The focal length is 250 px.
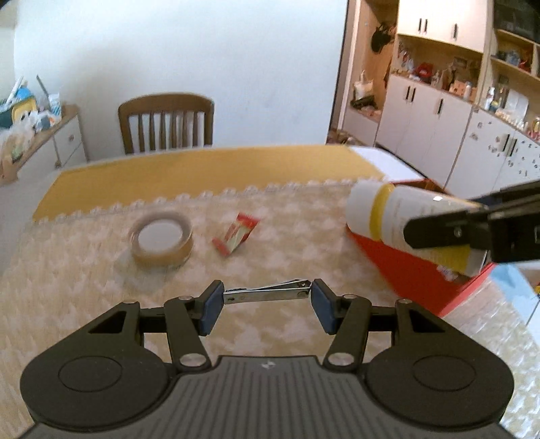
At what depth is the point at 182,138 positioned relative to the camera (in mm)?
1005

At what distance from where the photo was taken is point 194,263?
0.265 m

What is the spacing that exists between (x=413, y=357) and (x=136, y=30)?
1.205m

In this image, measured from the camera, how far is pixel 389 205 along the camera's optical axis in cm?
15.3

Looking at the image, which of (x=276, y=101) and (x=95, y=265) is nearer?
(x=95, y=265)

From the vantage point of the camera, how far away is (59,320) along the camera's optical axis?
0.178 metres

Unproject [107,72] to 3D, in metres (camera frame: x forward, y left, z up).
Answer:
(0.765, 0.677, 0.648)

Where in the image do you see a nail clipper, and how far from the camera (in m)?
(267, 293), 0.148 m

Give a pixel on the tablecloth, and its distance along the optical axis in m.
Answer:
(73, 292), 0.208 m

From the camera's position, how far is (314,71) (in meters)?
1.085

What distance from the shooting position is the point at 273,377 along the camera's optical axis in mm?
51

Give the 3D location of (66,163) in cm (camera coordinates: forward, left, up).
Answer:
(71.4, 76.2, 23.4)

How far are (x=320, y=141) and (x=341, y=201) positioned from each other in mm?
1094

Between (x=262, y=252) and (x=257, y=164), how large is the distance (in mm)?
217

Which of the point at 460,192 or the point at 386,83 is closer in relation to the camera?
the point at 460,192

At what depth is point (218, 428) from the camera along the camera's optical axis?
36 millimetres

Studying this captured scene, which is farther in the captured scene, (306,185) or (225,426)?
(306,185)

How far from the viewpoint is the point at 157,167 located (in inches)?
16.71

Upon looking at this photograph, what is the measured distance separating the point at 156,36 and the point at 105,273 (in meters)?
1.021
